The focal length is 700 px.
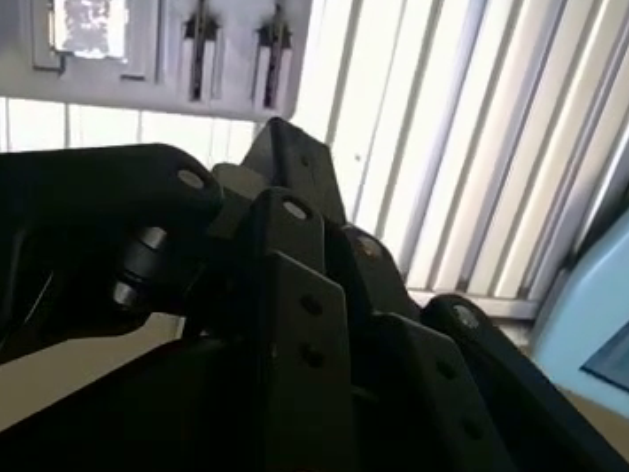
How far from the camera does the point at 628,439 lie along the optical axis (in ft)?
1.675

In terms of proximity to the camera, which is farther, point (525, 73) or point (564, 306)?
point (564, 306)

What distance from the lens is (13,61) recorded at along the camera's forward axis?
1.087 ft

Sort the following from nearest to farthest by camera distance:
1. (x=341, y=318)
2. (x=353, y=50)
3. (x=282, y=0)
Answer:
1. (x=341, y=318)
2. (x=282, y=0)
3. (x=353, y=50)

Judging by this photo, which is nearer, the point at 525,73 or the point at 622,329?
the point at 525,73

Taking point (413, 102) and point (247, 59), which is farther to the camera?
point (413, 102)

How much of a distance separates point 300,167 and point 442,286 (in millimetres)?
310

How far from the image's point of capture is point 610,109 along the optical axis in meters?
0.384

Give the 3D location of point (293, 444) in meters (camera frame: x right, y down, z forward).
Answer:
(-0.002, 0.020, 0.070)

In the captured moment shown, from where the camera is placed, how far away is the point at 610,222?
1.396 feet

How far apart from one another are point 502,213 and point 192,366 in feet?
1.167

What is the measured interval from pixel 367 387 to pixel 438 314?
24 mm

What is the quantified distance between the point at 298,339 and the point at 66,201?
3.6cm

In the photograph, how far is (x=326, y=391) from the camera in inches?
3.14

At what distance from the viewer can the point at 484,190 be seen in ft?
1.333

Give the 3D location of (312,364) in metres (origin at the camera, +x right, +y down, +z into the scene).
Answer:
(0.000, 0.015, 0.085)

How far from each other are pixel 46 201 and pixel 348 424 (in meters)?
0.047

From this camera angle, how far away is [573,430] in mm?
101

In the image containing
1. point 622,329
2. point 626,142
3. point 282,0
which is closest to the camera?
point 282,0

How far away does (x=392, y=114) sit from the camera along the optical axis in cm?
37.5

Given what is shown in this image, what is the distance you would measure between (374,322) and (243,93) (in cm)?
26.4

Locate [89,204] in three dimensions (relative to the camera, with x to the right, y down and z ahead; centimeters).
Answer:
(-3.0, -0.4, 9.3)

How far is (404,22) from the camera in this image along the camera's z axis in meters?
0.348
